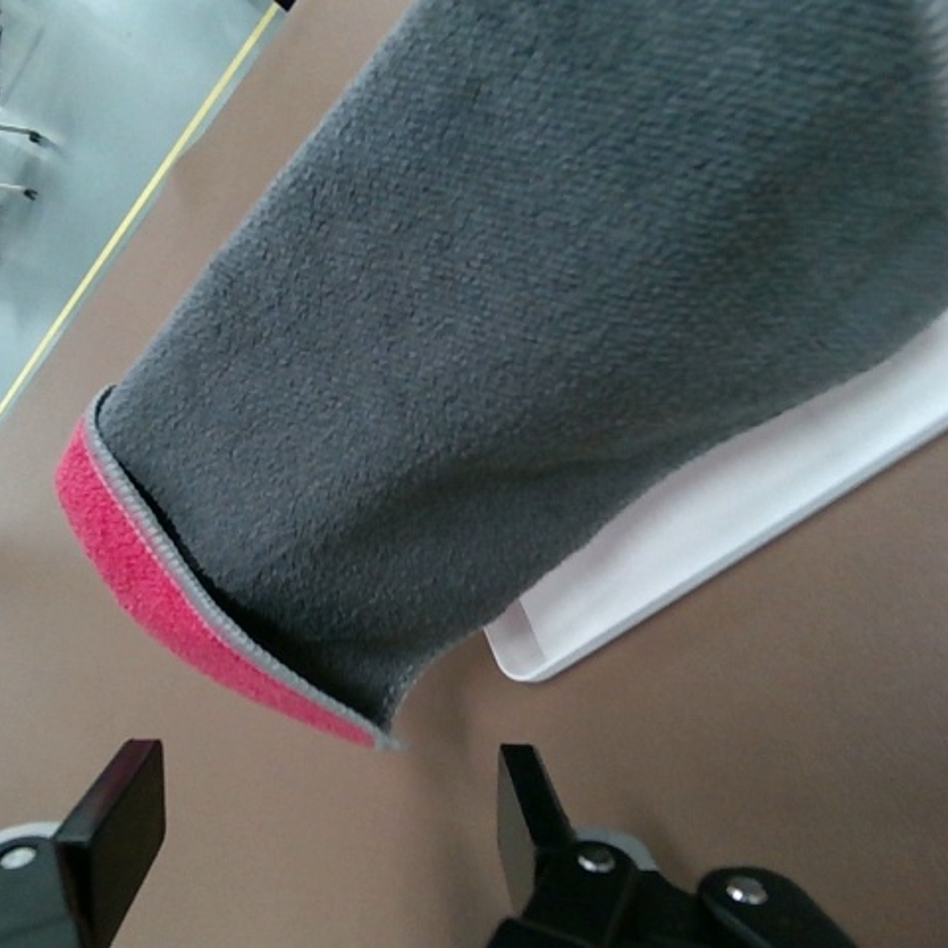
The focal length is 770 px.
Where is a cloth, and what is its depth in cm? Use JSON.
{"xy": [589, 236], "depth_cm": 13.8}
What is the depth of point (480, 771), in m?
0.25
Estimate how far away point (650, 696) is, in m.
0.22
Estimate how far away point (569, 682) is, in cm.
23.6
